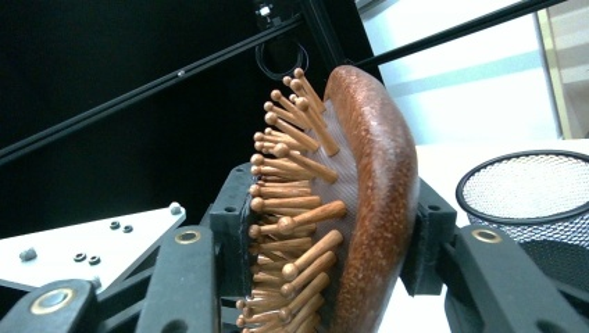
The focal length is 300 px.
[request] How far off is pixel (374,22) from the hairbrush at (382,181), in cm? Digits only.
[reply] 169
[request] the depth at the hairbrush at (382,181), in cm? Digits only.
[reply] 7
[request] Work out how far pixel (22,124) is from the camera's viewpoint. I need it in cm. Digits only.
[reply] 100
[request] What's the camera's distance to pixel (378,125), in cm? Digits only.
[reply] 7
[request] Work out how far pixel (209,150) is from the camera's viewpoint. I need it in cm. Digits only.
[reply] 133
